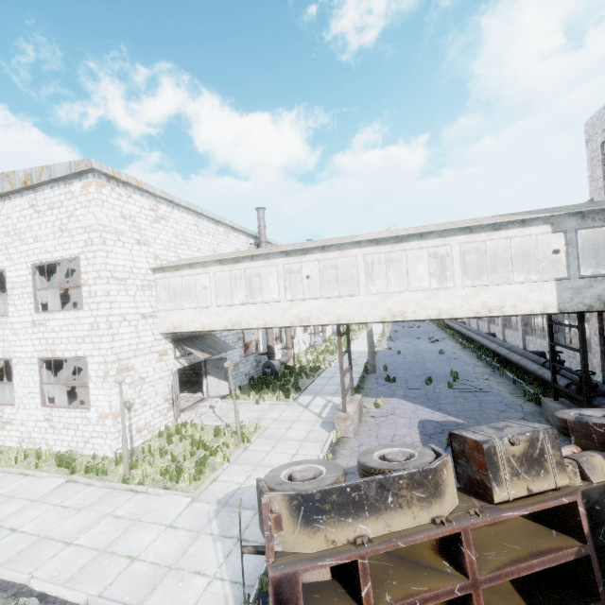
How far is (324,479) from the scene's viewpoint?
4371mm

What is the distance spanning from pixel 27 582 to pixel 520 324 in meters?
27.0

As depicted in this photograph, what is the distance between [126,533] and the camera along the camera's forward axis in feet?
24.6

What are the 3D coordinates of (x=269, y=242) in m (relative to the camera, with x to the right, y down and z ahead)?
(-2.90, -5.35, 26.94)

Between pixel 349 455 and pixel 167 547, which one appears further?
pixel 349 455

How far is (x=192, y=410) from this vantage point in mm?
15242

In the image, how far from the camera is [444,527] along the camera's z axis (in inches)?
158

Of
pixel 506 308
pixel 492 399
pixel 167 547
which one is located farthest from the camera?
pixel 492 399

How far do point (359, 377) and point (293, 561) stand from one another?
53.5 feet

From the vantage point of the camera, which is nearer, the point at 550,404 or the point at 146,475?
the point at 146,475

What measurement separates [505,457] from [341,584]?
295cm

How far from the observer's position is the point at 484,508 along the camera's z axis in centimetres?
436

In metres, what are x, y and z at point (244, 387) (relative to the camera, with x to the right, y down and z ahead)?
(-3.95, 5.76, 20.58)

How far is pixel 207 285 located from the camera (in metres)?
18.0

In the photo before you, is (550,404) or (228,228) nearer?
(550,404)

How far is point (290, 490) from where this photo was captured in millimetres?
4156

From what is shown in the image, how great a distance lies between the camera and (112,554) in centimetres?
688

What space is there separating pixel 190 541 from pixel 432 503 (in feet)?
19.7

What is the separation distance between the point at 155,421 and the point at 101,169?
35.0 ft

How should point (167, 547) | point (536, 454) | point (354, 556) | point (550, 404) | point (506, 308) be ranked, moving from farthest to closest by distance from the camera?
point (550, 404)
point (506, 308)
point (167, 547)
point (536, 454)
point (354, 556)

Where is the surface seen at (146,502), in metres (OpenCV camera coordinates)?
(-4.50, 5.75, 8.70)

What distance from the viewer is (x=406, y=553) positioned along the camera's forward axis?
4.43 meters

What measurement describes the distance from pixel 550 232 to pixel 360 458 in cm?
940
